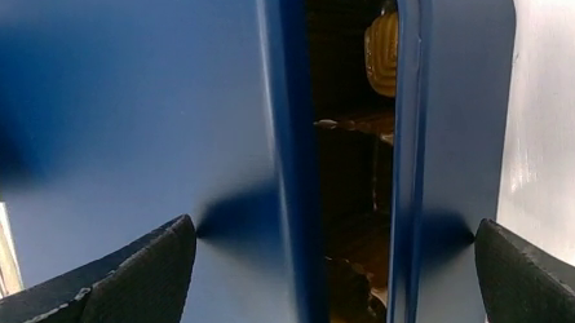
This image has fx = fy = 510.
The off-center distance of the dark blue tin at column 451, row 185 from the gripper centerline is 0.031 m right.
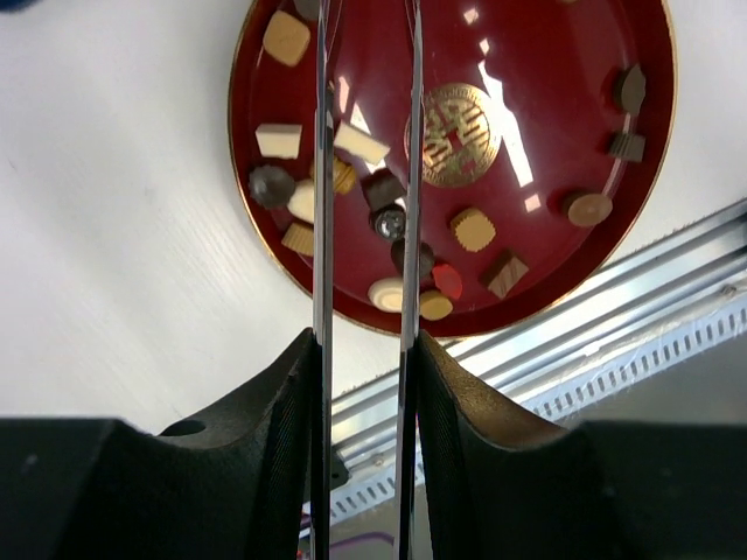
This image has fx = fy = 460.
The off-center distance of the silver ball at column 390, row 222 from the gripper centerline is 0.016 m right.
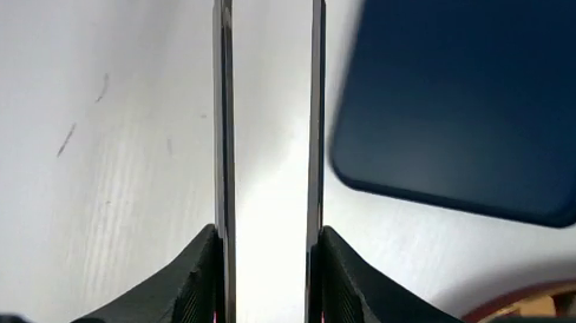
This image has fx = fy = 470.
The off-center distance of the lid at column 490, row 65 from the gripper centerline is 0.143 m right.
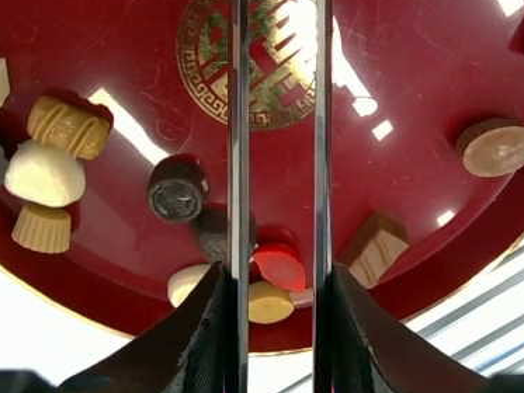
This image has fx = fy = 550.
The off-center distance of the round red plate at column 430, row 38 from the gripper centerline is 0.065 m right.
